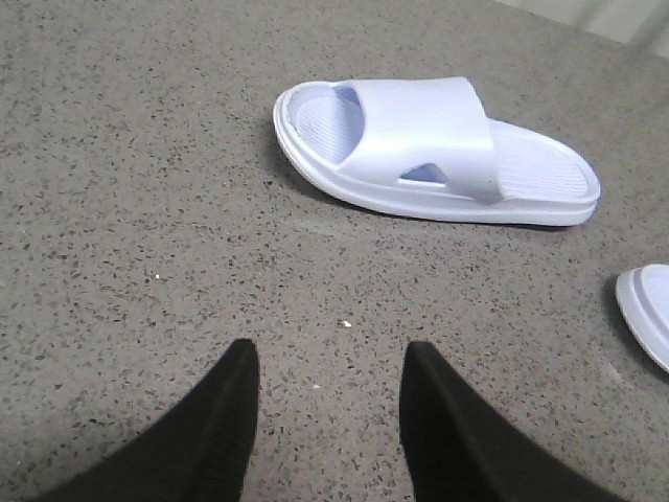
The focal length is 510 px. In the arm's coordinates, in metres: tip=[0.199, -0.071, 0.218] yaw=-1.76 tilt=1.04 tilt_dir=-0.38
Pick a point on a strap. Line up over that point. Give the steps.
Strap: at (421, 122)
Spot straight below the gripper: (234, 481)
Offset right in the picture ≈ 0.076 m
Offset up in the picture ≈ 0.188 m
Picture right, in the arm's axes = (cos(yaw), sin(yaw)) = (cos(-1.76), sin(-1.76)) = (-0.188, -0.982)
Picture up, in the arm's axes = (-sin(yaw), cos(yaw)) = (0.982, -0.188)
Move = offset right · picture right + offset up · picture up = 0.076 · (-0.188, -0.982) + 0.188 · (0.982, -0.188) = (0.170, -0.110) m
Target = tip + move = (0.199, -0.071) + (0.170, -0.110) = (0.369, -0.181) m
Length of the move = √(0.170² + (-0.110)²) = 0.202 m
Lined up before moving (within 0.02 m)? 0.202 ≥ 0.02, so no
